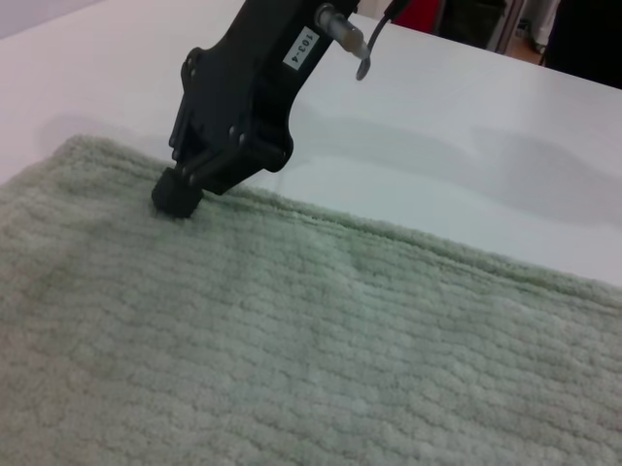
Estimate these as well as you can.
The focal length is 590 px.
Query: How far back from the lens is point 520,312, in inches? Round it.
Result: about 11 inches
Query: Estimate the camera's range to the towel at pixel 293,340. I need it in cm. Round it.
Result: about 25 centimeters
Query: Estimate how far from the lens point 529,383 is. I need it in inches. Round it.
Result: about 10 inches
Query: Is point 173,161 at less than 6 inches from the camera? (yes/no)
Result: no
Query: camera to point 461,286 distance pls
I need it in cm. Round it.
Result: about 30 centimeters
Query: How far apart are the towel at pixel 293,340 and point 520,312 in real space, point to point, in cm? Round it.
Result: about 12 centimeters
